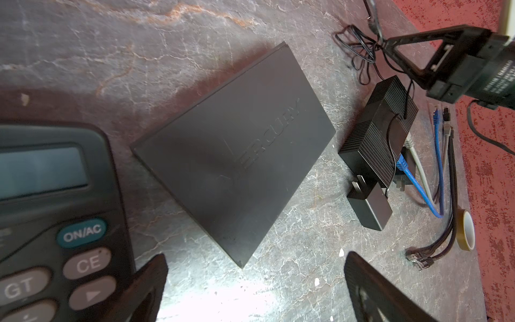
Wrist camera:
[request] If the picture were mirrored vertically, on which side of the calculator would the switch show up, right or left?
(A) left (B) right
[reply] B
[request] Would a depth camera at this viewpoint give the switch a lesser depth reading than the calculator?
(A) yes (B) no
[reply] B
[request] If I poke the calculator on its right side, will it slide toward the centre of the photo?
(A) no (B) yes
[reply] A
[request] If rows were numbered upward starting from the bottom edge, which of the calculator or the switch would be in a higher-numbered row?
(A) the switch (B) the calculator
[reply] A
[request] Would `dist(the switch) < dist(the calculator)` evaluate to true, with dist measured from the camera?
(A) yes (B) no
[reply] B
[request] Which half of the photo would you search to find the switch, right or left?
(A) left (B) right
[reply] B
